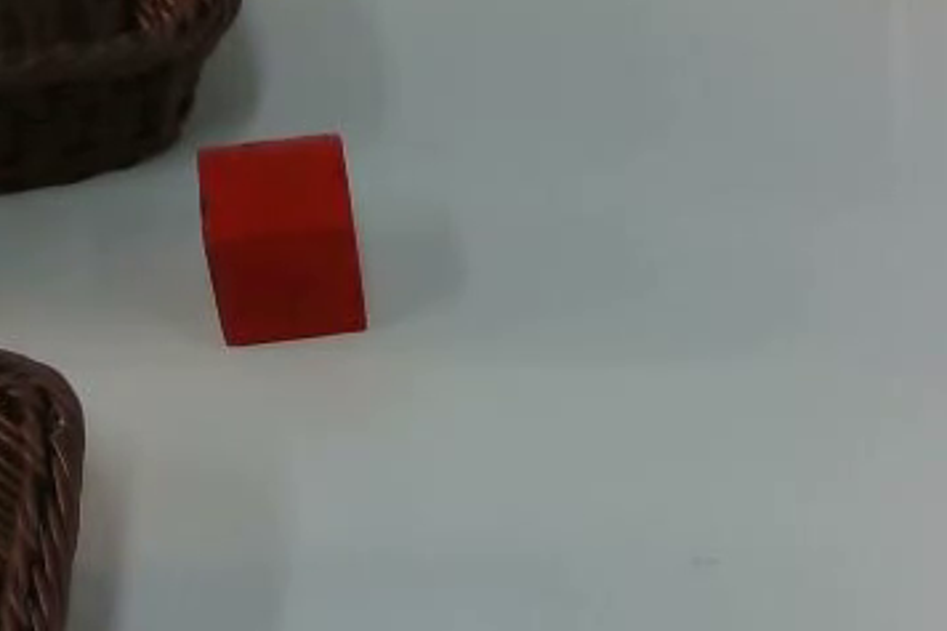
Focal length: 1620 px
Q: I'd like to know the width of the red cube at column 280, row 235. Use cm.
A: roughly 4.9 centimetres
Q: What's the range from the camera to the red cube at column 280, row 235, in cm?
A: roughly 52.3 centimetres
